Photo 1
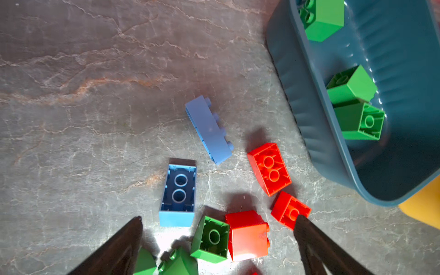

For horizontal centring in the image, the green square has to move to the left.
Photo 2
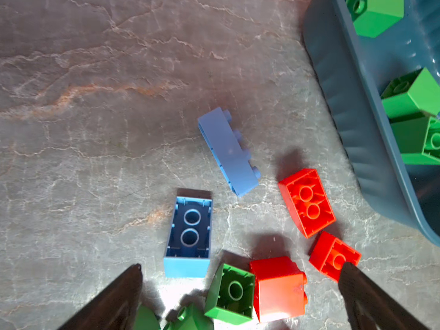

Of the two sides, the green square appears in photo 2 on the right.
